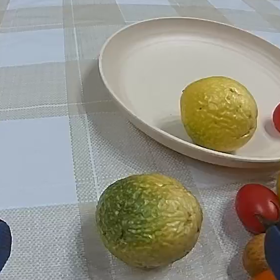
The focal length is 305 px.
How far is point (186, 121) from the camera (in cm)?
18.8
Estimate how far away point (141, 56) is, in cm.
27.4
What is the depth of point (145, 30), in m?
0.286
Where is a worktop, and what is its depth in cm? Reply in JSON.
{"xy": [5, 159], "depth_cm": 18.4}
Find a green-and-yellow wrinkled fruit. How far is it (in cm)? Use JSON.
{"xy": [149, 219], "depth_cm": 12.0}
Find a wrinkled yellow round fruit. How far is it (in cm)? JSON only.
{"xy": [217, 114], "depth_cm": 17.5}
